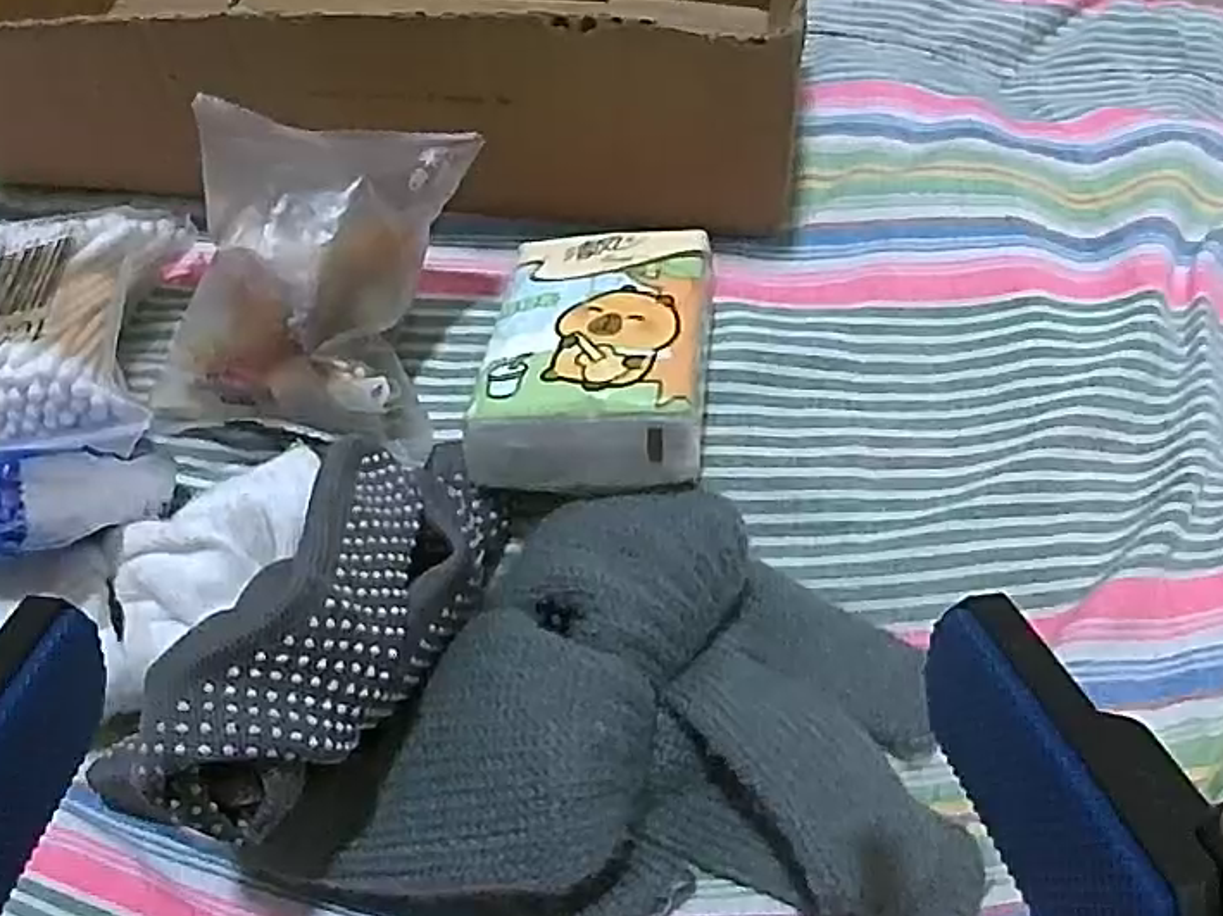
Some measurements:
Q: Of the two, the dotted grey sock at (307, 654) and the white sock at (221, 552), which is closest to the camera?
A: The dotted grey sock is in front.
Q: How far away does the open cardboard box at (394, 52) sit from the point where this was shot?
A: Estimated at 24.8 cm.
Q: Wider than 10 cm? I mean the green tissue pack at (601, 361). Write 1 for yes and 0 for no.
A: 0
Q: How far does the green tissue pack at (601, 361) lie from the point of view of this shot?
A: It's about 21.0 cm away.
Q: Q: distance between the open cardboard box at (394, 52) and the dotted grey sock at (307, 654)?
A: Around 14.8 cm, point to point.
